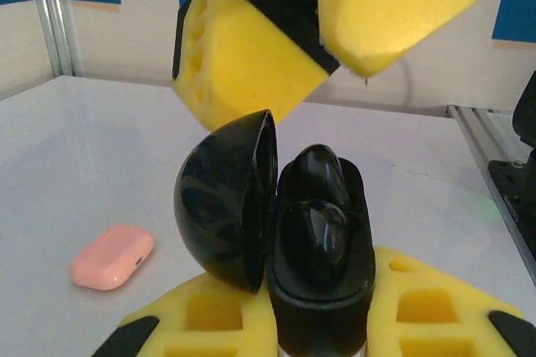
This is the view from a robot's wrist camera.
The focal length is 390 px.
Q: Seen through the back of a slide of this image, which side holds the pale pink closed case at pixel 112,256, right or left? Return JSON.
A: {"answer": "right"}
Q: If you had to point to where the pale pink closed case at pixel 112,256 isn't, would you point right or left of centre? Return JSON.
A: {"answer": "right"}
